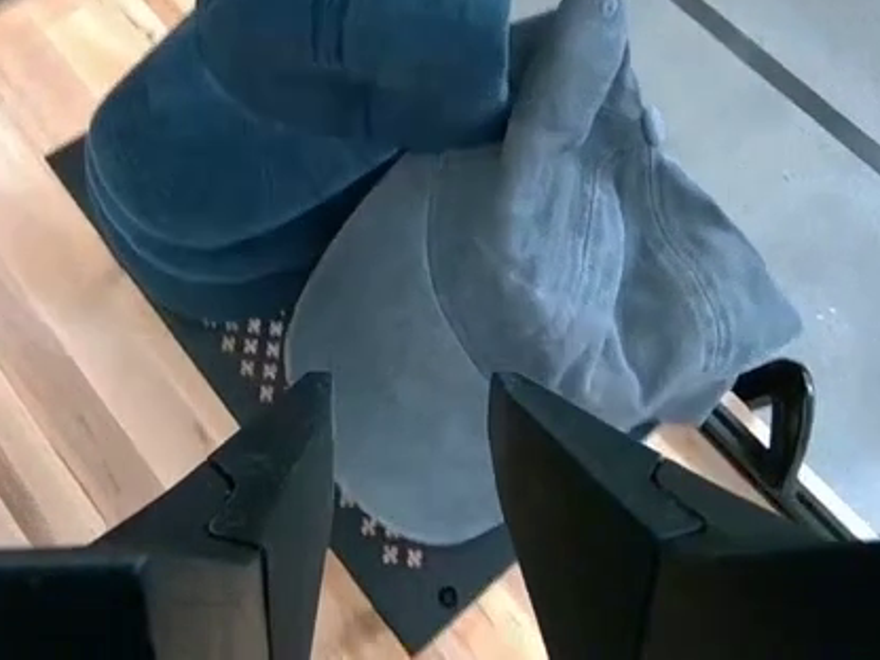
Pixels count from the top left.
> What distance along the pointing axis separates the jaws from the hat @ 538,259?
135 mm
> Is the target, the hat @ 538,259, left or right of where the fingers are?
Right
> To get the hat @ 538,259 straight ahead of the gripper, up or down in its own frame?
Down
